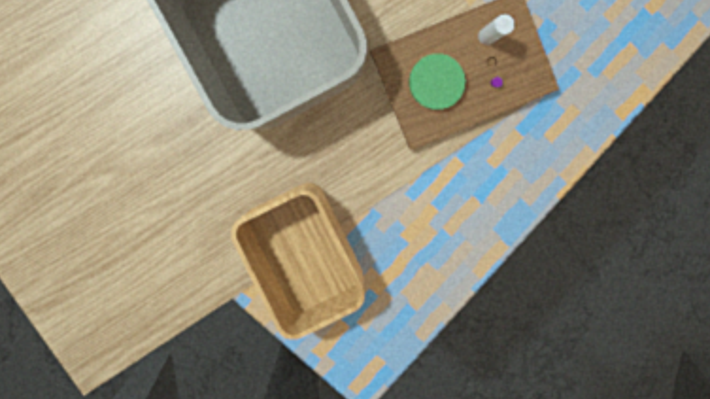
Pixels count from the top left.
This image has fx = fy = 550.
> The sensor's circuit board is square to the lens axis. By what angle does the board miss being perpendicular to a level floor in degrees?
83
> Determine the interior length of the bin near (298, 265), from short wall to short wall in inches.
4
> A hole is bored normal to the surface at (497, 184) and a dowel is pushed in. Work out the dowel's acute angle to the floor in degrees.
90
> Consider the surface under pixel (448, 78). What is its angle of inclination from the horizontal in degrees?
0
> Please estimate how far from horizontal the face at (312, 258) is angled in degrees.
0
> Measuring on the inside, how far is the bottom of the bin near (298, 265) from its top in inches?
2
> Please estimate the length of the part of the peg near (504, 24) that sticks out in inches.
2
